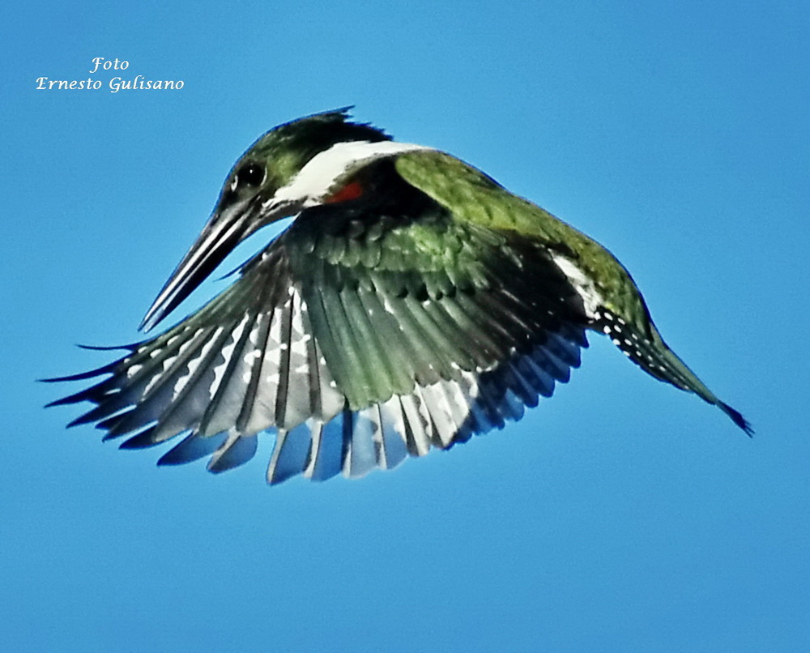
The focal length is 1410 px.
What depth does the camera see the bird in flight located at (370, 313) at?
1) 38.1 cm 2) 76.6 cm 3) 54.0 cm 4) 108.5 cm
3
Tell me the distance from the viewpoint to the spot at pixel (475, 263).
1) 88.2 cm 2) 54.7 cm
2
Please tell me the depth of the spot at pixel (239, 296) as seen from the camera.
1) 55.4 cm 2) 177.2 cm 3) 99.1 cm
1
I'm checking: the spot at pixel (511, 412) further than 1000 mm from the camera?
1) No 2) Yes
1
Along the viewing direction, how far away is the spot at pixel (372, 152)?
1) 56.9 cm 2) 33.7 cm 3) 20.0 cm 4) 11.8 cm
1
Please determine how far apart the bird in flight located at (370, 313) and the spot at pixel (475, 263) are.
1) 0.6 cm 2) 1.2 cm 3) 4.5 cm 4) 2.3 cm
3
